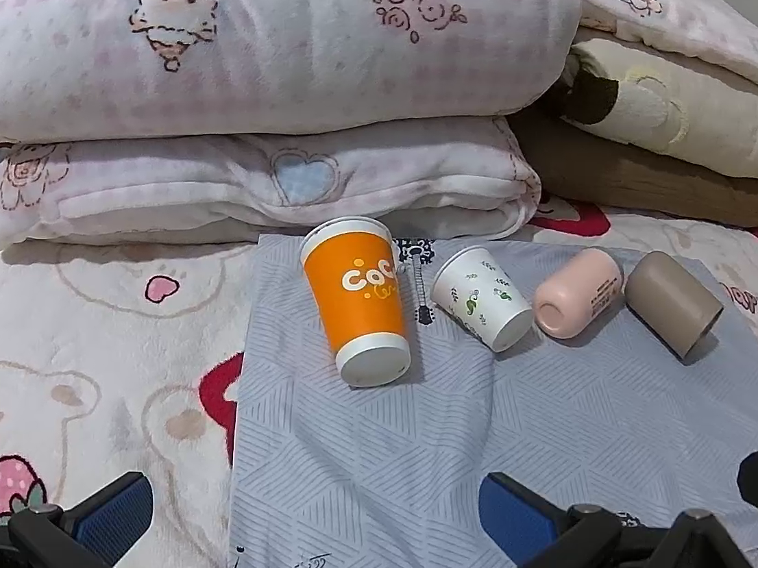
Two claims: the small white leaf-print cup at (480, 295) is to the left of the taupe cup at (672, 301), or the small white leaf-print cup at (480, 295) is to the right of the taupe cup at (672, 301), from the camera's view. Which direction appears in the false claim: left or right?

right

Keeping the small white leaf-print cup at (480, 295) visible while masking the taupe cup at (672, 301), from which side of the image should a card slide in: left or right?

right

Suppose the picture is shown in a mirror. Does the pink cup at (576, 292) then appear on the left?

yes

